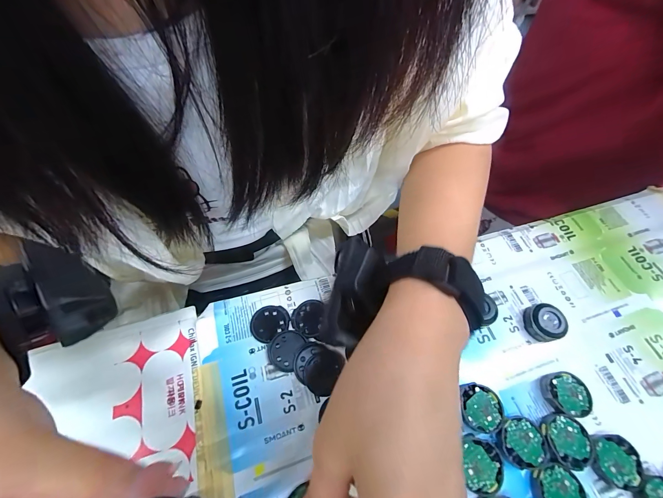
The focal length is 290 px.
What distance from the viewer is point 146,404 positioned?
0.197 m

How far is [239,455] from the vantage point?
18.4 centimetres

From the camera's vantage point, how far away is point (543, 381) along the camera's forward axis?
217 millimetres

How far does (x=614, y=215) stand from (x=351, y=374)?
14.00 inches

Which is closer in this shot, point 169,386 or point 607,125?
point 169,386

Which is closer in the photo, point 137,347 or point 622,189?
point 137,347

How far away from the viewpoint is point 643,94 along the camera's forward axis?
321 millimetres

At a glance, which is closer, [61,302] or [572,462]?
[61,302]

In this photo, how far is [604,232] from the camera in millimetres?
292

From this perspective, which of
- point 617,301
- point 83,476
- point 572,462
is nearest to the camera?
point 83,476

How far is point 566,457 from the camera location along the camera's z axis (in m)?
0.189

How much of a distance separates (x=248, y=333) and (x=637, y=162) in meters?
0.471

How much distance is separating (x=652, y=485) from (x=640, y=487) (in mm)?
11

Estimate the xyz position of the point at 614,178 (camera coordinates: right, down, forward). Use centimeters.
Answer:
(36.1, -9.0, 36.7)

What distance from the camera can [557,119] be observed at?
43.6 cm

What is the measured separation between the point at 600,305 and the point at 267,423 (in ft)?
0.968

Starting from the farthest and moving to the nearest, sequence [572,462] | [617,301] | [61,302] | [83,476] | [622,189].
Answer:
1. [622,189]
2. [617,301]
3. [572,462]
4. [61,302]
5. [83,476]

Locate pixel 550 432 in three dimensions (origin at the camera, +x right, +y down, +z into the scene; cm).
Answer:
(15.0, 12.6, 19.7)

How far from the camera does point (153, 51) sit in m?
0.111

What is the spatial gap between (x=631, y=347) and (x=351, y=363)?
0.262 m

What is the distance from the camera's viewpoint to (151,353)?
213 mm

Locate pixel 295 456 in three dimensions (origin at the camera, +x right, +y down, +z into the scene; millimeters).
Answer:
(-23, 134, 186)

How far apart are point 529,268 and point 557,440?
0.140 m
